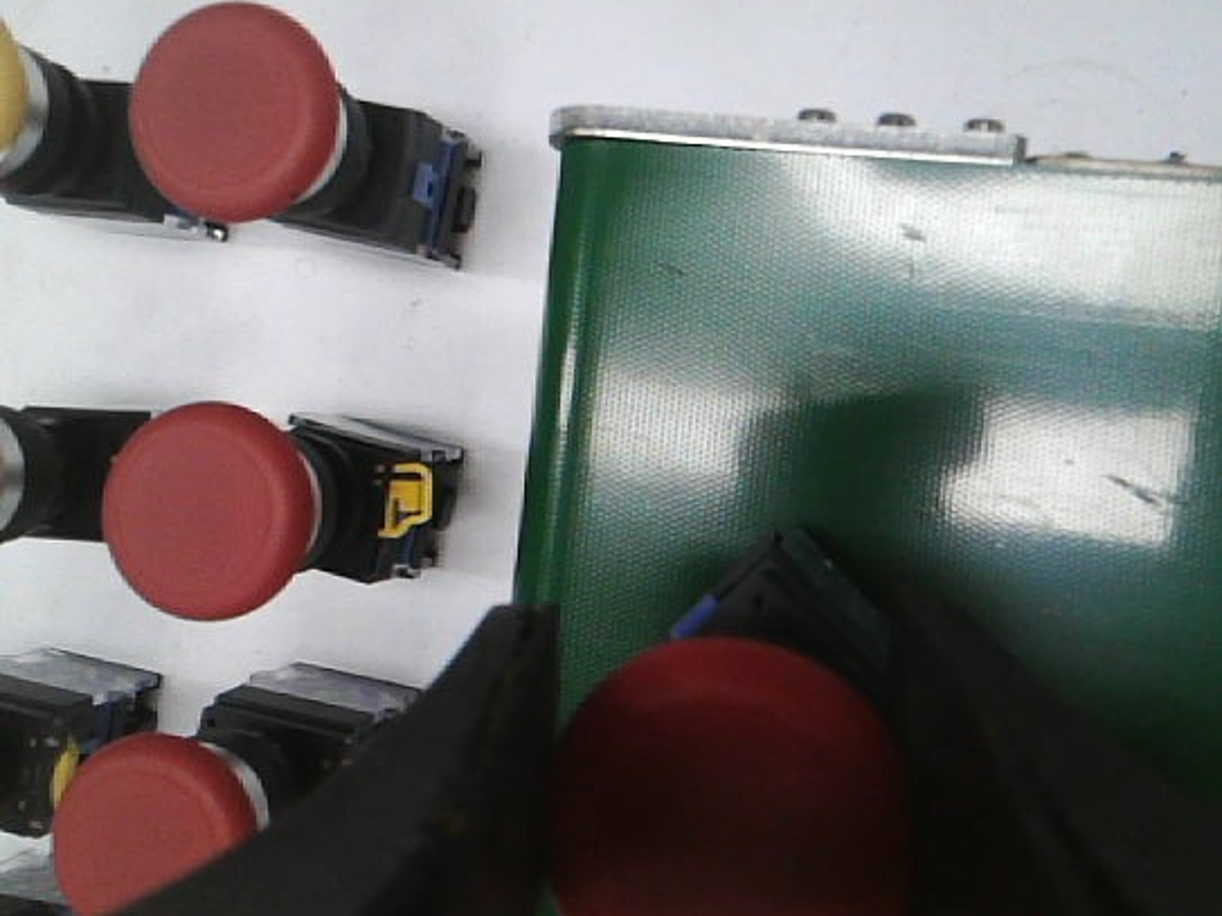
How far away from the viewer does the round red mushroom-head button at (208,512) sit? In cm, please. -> 19.1 centimeters
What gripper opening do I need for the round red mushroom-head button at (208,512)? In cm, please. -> 3.7 centimeters
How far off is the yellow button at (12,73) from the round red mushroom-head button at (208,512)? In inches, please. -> 3.5 inches
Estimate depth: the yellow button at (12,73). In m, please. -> 0.201 meters
